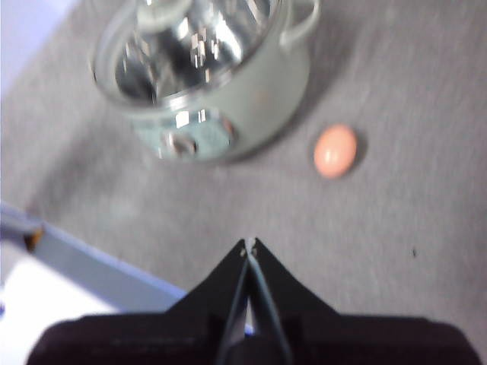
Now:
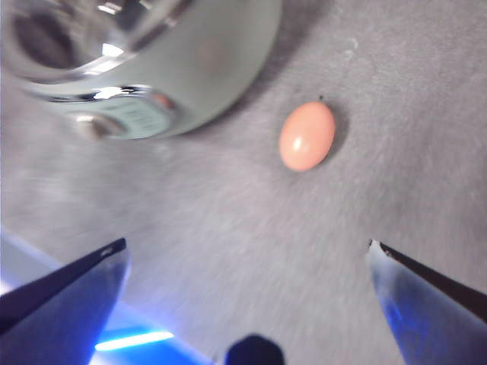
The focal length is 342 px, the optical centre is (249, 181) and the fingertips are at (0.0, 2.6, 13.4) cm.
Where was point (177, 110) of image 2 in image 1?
[236, 135]
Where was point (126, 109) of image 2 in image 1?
[200, 130]
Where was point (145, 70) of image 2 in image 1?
[217, 102]
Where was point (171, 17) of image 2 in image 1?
[237, 69]
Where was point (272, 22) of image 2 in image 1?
[303, 78]
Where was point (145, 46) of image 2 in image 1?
[219, 86]
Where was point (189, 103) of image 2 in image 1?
[244, 130]
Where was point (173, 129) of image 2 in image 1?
[231, 150]
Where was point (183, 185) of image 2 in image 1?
[236, 197]
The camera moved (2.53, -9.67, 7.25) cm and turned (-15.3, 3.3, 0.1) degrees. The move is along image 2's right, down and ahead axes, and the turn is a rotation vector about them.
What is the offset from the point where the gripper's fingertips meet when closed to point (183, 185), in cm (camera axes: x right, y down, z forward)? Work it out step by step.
Match in image 1: (236, 197)
Lens distortion: small
Without the rotation = (236, 197) rotated by (15.3, -3.3, -0.1) degrees = (215, 104)
Parallax in y = 104 − 185 = -81 px
Pixels from centre = 104 − 181 = -77 px
Depth = (focal length × move down − pixels from centre × move ahead) ÷ parallax = (342 × (-9.67) − (-77) × 7.25) ÷ (-81) = (-3307.14 − (-558.25)) ÷ (-81) = -2748.89 ÷ (-81) = 33.9 cm
Right of the camera = (x − centre x) × depth ÷ focal length = (183 − 249) × 33.9 ÷ 342 = -6.5 cm
Down from the camera = (y − centre y) × depth ÷ focal length = (185 − 181) × 33.9 ÷ 342 = 0.4 cm
Offset = (right, down, depth) − fingertips = (-6.5, 0.4, 33.9) − (0.0, 2.6, 13.4) = (-6.5, -2.2, 20.5) cm
Between the fingers? no
